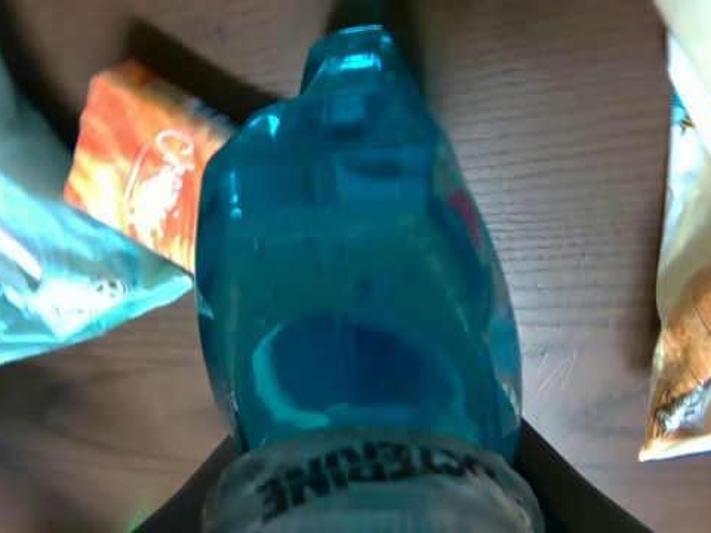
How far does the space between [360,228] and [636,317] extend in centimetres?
16.3

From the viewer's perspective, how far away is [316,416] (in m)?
0.06

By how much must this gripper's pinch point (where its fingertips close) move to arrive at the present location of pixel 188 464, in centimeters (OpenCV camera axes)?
(-10.0, 8.2, 19.0)

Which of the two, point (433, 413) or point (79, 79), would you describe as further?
point (79, 79)

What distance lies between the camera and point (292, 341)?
6.9cm

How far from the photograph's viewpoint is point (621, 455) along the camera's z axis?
0.23 meters

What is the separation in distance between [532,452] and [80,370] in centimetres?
25.7

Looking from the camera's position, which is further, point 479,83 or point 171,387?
point 171,387

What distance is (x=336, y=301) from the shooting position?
0.07 m

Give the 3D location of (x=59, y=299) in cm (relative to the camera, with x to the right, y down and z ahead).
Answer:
(-11.0, 1.2, 18.0)

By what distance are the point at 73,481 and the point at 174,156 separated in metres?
0.27

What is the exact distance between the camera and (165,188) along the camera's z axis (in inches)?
6.34

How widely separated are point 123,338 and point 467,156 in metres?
0.18

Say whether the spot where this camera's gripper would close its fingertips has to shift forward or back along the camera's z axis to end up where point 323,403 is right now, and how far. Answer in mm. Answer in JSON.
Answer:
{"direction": "back", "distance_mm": 31}

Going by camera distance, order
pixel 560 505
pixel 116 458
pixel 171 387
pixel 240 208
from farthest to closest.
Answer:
pixel 116 458 > pixel 171 387 > pixel 240 208 > pixel 560 505

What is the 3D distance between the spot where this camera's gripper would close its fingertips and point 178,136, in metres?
0.11

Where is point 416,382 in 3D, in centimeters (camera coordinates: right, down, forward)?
(0.8, 1.6, 6.6)

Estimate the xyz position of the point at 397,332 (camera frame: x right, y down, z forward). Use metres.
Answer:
(0.006, 0.009, 0.069)

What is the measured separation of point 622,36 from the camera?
143 mm

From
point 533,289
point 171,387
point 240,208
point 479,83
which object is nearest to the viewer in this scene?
point 240,208

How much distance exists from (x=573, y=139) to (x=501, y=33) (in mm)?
43

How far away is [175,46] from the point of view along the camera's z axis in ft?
0.54

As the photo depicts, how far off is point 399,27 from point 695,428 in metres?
0.17

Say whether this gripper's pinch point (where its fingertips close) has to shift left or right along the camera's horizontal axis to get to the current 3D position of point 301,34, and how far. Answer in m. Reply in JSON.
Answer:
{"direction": "left", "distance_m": 0.020}

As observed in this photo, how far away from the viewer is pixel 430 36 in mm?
151

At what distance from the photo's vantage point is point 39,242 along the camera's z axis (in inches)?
6.63

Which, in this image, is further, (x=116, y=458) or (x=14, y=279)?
(x=116, y=458)
